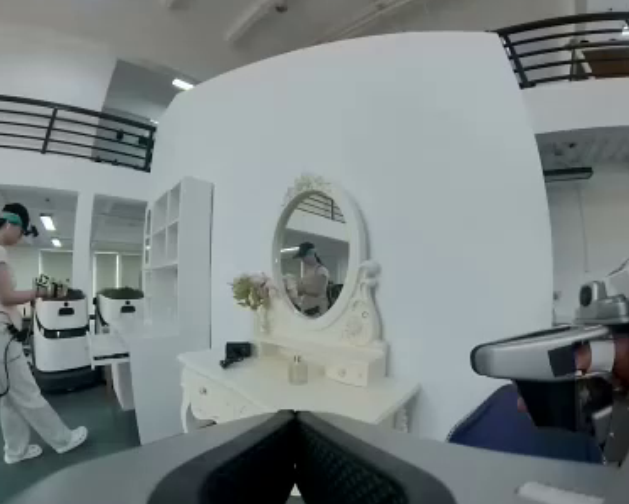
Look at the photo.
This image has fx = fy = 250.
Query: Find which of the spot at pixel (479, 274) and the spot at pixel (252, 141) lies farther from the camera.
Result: spot at pixel (252, 141)
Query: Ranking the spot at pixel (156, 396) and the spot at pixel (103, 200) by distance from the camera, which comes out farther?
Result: spot at pixel (103, 200)
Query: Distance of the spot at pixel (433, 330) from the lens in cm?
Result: 81.0
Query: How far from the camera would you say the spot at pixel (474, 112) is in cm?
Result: 79.7
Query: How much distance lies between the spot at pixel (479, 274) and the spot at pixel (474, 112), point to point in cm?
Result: 56.4
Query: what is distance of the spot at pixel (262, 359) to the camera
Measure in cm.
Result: 105.9
